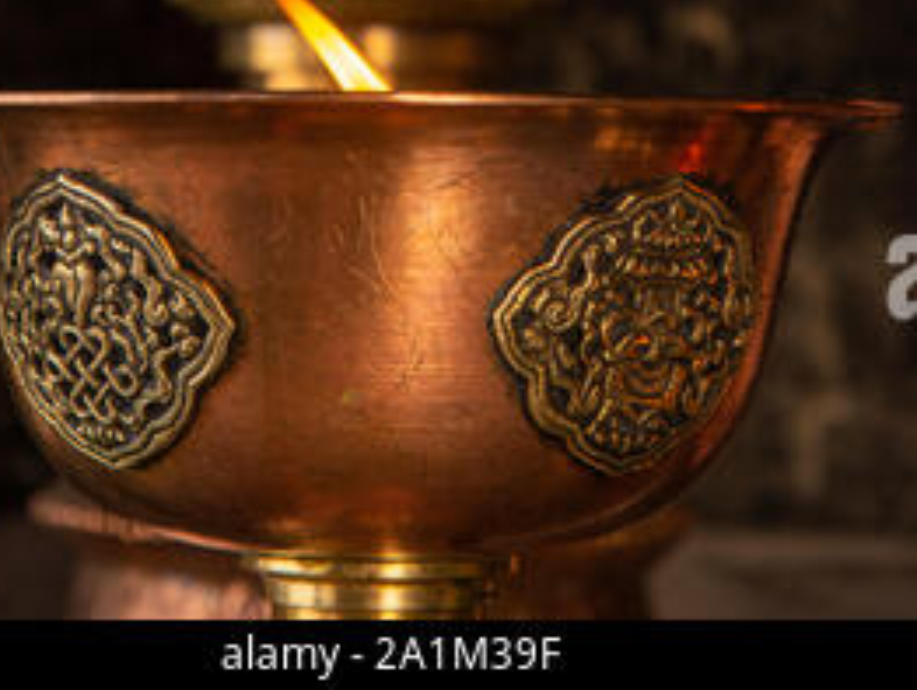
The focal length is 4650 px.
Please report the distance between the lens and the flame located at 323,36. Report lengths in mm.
573 mm

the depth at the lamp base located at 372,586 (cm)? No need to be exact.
56 cm

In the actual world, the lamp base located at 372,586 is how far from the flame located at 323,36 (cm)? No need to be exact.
7 cm

